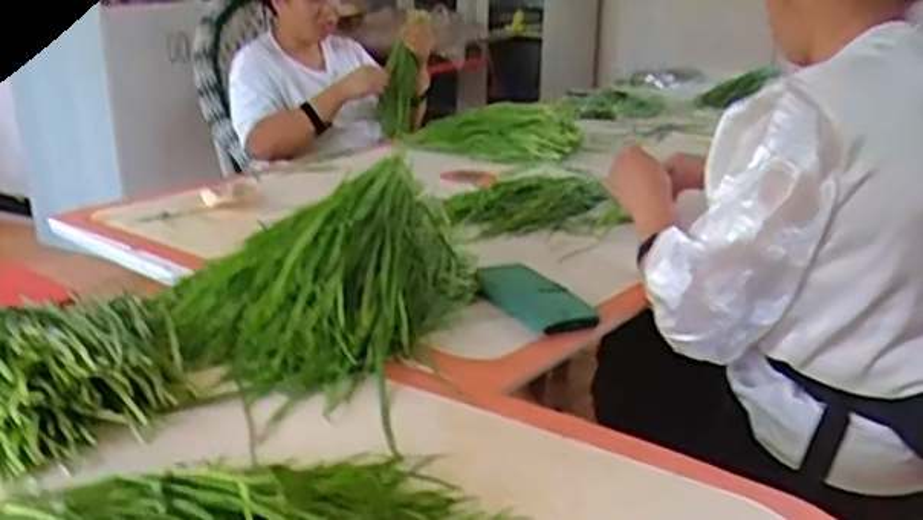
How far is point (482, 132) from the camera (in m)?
1.52
